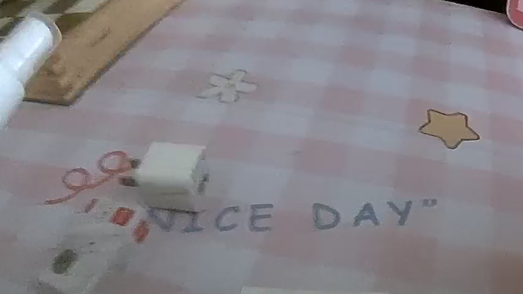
Which side of the image centre is crowded by the blurred white adapter, right or left?
(1) left
(2) right
Answer:
(1)
Would the NumPy slice img[:, img.shape[1] // 2:] include the blurred white adapter?
(1) yes
(2) no
Answer:
(2)
